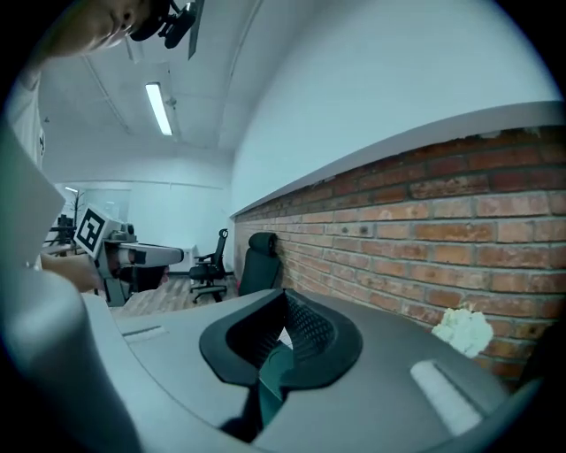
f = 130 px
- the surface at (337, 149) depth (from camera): 39 centimetres
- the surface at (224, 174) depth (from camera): 300 centimetres
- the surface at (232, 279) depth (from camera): 276 centimetres
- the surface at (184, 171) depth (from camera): 257 centimetres
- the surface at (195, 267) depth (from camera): 198 centimetres
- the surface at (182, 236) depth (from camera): 258 centimetres
